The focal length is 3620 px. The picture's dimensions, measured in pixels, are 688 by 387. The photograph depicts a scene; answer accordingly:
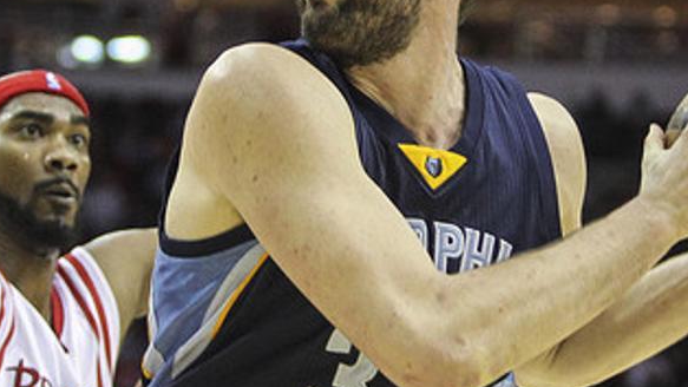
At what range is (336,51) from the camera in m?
6.60

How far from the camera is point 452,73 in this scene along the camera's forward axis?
22.9ft

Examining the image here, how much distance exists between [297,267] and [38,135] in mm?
4335

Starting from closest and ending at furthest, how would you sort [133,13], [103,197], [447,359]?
[447,359] → [103,197] → [133,13]

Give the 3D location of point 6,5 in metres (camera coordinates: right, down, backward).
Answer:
(-4.08, -2.27, -43.58)

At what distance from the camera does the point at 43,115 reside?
398 inches

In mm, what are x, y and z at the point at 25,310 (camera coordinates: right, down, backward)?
(-854, 315, -9672)

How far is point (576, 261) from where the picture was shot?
577 cm

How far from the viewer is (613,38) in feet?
144

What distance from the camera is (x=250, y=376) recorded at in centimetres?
634

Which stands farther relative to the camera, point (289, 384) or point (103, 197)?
point (103, 197)

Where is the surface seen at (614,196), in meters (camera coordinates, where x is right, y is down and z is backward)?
(2.94, 0.03, -39.52)

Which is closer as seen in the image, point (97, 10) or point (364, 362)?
point (364, 362)

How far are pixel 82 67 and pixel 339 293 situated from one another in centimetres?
3701

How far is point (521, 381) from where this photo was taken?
760cm

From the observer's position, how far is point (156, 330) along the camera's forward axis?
6.61 metres

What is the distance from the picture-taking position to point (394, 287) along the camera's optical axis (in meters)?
5.66

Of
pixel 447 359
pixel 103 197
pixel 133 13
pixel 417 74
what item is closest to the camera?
pixel 447 359

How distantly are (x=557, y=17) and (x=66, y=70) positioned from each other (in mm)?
14215

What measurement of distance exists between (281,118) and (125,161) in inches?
1264

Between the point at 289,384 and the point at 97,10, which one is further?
the point at 97,10

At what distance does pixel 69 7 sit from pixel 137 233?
3311cm

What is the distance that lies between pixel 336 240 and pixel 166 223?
88cm
